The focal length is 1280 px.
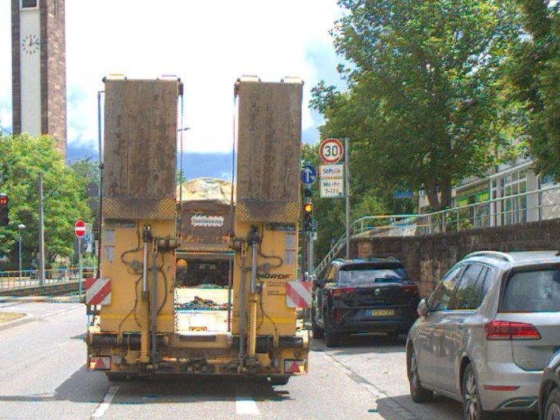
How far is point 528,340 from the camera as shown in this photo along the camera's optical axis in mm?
11022

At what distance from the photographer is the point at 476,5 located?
35423 millimetres

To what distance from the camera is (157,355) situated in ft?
46.5

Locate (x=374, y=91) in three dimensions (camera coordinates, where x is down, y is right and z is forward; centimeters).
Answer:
(-297, 250, 3401)

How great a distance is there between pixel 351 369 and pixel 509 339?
7506 millimetres

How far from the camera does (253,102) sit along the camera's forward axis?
14.3m

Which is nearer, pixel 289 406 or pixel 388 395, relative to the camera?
pixel 289 406

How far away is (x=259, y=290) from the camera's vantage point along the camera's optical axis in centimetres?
1424

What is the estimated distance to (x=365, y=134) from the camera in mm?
34499

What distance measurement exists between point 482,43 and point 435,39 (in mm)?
1387

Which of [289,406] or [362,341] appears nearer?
[289,406]

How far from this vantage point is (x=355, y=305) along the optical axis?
22999 millimetres

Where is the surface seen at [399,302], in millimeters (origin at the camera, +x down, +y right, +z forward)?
(1603, 2162, 23203)

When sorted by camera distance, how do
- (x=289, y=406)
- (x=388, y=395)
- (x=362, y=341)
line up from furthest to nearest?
(x=362, y=341), (x=388, y=395), (x=289, y=406)

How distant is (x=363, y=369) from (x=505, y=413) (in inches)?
279

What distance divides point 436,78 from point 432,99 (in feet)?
4.70

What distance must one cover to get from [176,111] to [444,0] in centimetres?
2052

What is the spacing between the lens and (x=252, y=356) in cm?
1419

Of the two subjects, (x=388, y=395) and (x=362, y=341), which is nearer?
(x=388, y=395)

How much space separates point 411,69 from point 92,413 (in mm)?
21603

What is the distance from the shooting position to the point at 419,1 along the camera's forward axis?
34.2 meters

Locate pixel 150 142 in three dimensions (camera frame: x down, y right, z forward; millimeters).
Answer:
(-717, -1456, 14287)

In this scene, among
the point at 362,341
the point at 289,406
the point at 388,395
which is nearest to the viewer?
the point at 289,406
